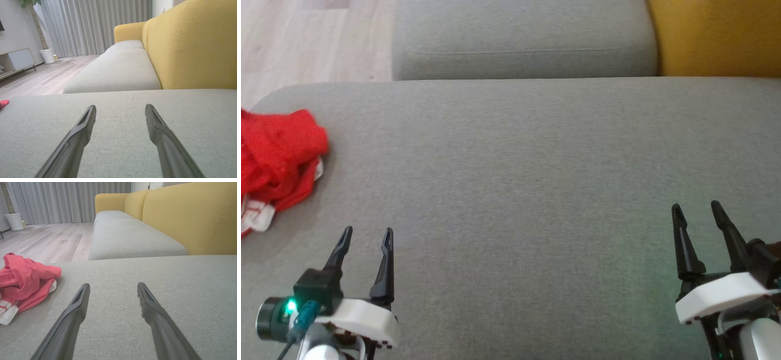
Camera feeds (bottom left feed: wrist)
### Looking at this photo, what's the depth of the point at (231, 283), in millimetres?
Somewhere near 320 millimetres.

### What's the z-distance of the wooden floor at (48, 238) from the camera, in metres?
The wooden floor at (48, 238) sits about 2.105 metres away.

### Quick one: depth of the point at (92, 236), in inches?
I'd say 88.5 inches.

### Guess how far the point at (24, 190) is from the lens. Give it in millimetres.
Its depth is about 3020 millimetres.

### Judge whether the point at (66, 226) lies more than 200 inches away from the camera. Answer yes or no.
No.

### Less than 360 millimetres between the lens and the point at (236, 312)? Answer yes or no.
Yes.

